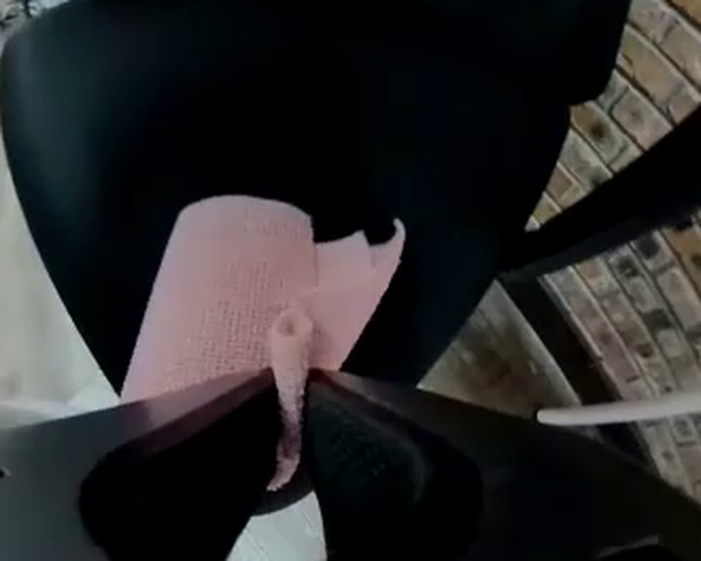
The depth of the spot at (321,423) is 105 millimeters.
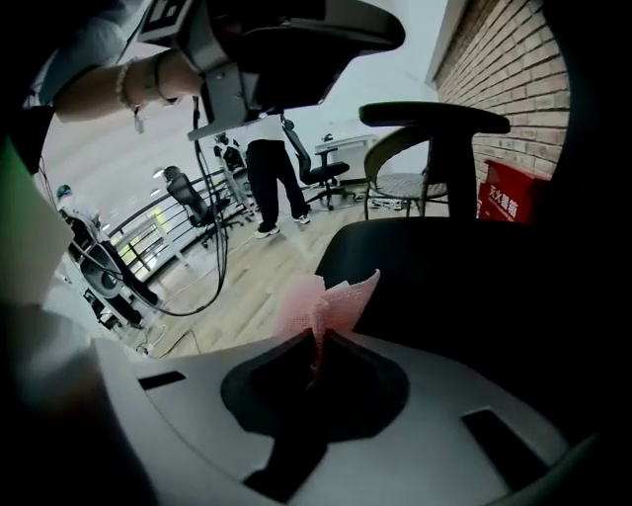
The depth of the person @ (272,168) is 1301 millimeters.
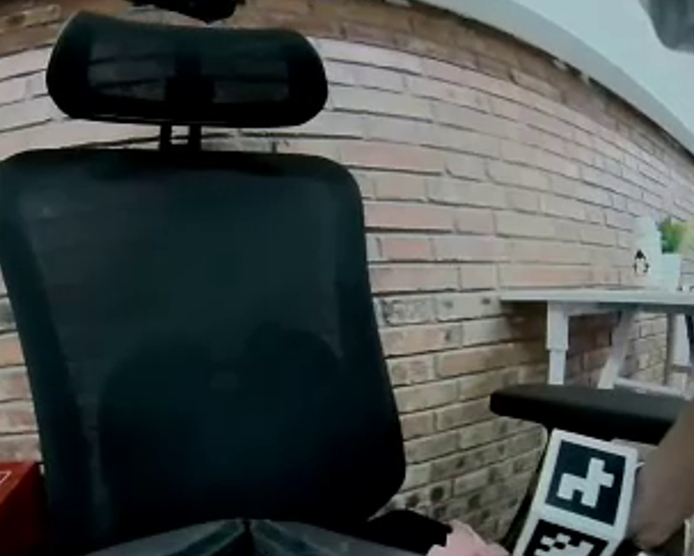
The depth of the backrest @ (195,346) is 364 millimeters.
